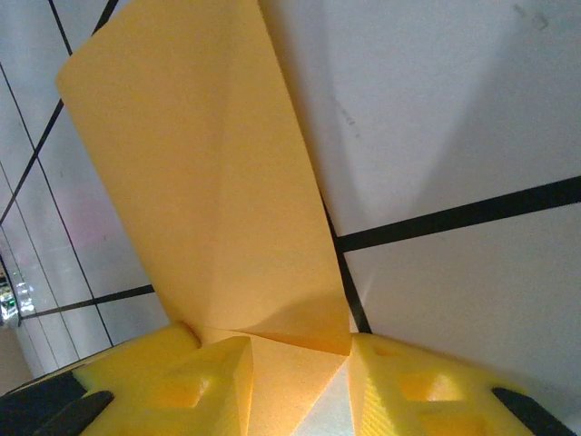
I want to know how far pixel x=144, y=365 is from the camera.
123 millimeters
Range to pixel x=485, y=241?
65 millimeters
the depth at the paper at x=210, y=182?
110 millimeters
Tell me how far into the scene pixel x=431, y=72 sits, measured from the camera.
63 millimeters
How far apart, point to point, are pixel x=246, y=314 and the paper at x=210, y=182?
45 millimeters
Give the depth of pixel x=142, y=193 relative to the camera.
139 millimeters
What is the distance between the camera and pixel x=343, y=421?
104 millimeters
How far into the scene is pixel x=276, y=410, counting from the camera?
123 millimeters
